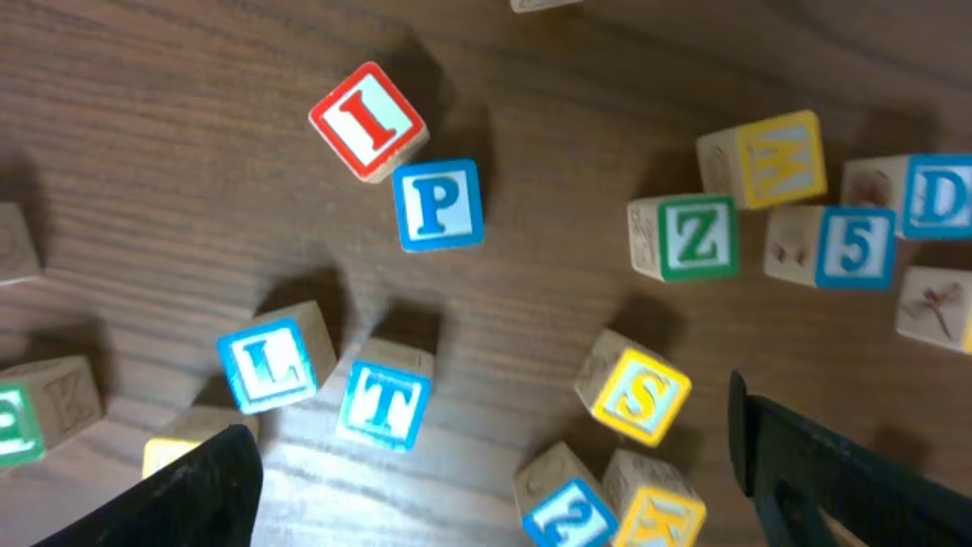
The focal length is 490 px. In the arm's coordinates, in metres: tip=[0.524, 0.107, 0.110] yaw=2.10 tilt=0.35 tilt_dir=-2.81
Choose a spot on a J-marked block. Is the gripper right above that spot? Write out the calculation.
J-marked block: at (278, 357)
Spot straight below the gripper: (464, 328)
Error right in the image ≈ -0.068 m
Error up in the image ≈ -0.004 m
Image right, in the arm's axes = (cos(yaw), sin(yaw)) = (cos(2.10), sin(2.10)) = (-0.505, 0.863)
Image up, in the arm's axes = (-sin(yaw), cos(yaw)) = (-0.863, -0.505)
Move = error right × image right + error up × image up = -0.068 × (-0.505, 0.863) + (-0.004) × (-0.863, -0.505) = (0.038, -0.057) m
Target = tip + move = (0.524, 0.107) + (0.038, -0.057) = (0.562, 0.050) m
Length of the move = √(0.038² + (-0.057)²) = 0.069 m
Lined up (within 0.02 m)? 0.069 ≥ 0.02, so no
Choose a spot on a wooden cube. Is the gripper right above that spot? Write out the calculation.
Wooden cube: at (49, 392)
Spot straight below the gripper: (464, 328)
Error right in the image ≈ -0.159 m
Error up in the image ≈ -0.020 m
Image right, in the arm's axes = (cos(yaw), sin(yaw)) = (cos(2.10), sin(2.10)) = (-0.505, 0.863)
Image up, in the arm's axes = (-sin(yaw), cos(yaw)) = (-0.863, -0.505)
Move = error right × image right + error up × image up = -0.159 × (-0.505, 0.863) + (-0.020) × (-0.863, -0.505) = (0.098, -0.127) m
Target = tip + move = (0.524, 0.107) + (0.098, -0.127) = (0.622, -0.020) m
Length of the move = √(0.098² + (-0.127)²) = 0.160 m
Lined up (within 0.02 m)? 0.160 ≥ 0.02, so no
